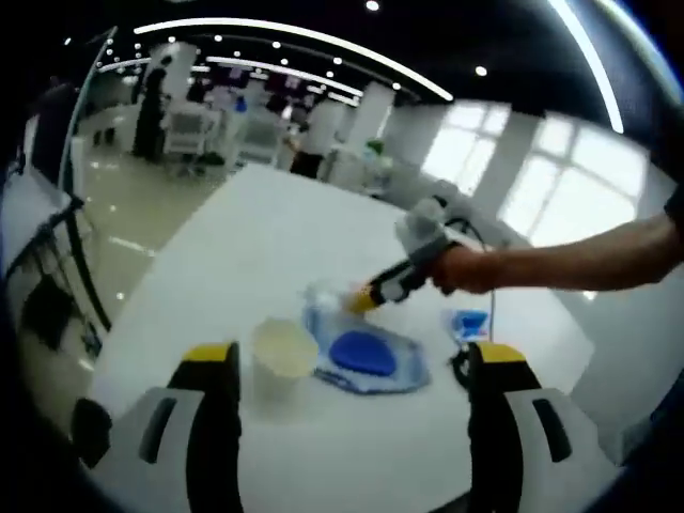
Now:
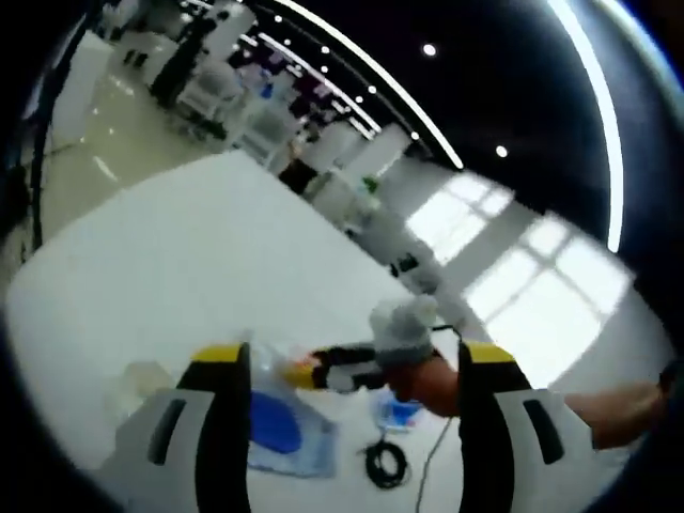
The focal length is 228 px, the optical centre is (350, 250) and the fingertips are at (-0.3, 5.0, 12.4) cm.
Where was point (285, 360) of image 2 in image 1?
[348, 295]
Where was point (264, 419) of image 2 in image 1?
[357, 350]
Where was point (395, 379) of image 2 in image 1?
[433, 274]
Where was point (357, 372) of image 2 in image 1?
[401, 277]
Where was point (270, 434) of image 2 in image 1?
[369, 360]
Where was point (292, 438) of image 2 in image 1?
[387, 360]
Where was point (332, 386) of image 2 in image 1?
[388, 298]
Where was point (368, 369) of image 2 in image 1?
[408, 271]
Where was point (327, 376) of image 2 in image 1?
[381, 290]
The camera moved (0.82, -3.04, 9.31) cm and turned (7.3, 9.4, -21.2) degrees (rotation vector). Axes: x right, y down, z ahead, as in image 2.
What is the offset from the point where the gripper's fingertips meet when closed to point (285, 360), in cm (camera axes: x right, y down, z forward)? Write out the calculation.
Match in image 1: (348, 295)
Lens distortion: too large to triangulate
Estimated depth: about 27.6 cm
Right of the camera: about -8.9 cm
Down from the camera: about 15.1 cm
From the fingertips = (right, down, depth) - fingertips = (-8.9, 15.1, 27.6) - (-0.3, 5.0, 12.4) = (-8.6, 10.1, 15.2) cm
Would closing now pinch that exact spot? no
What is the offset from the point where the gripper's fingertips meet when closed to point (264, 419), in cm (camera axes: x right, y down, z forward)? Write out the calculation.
Match in image 1: (357, 350)
Lens distortion: too large to triangulate
Estimated depth: about 20.3 cm
Right of the camera: about -10.4 cm
Down from the camera: about 20.3 cm
From the fingertips = (right, down, depth) - fingertips = (-10.4, 20.3, 20.3) - (-0.3, 5.0, 12.4) = (-10.1, 15.3, 7.9) cm
Would closing now pinch that exact spot? no
